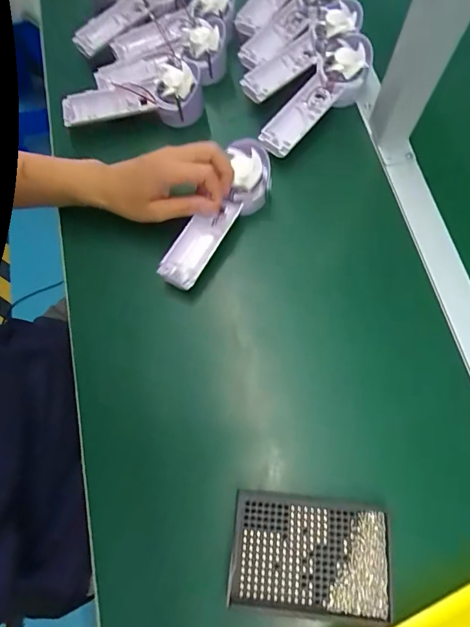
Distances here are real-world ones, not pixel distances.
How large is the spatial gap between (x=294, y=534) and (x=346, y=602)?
0.211 feet

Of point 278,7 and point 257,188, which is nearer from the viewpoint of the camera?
point 257,188

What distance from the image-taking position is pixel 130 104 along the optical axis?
0.49 meters

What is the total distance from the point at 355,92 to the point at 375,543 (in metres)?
0.48

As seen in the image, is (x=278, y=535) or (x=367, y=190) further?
(x=367, y=190)

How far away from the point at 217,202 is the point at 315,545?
13.26 inches

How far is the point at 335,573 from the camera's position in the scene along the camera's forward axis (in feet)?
1.10

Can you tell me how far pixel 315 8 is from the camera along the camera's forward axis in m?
0.47

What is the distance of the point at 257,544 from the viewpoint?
34.5 centimetres

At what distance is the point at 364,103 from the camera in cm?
47.9

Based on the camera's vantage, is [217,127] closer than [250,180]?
No

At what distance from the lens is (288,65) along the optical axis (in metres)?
0.48

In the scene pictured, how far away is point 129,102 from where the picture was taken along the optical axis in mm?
483

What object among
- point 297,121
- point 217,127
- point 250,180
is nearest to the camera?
point 250,180

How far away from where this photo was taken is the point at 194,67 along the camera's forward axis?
1.484 feet

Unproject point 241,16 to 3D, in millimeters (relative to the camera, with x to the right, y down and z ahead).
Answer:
(9, -374, 490)

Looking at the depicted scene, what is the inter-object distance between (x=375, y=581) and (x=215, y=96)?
0.55m

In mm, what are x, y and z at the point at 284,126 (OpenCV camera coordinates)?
(58, -220, 459)

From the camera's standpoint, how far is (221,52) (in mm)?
480

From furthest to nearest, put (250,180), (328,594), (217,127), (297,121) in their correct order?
(217,127)
(297,121)
(250,180)
(328,594)

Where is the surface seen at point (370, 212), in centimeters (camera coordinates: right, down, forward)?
(16.5, -12.2, 47.2)

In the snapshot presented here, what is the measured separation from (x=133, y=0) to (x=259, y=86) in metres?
0.22
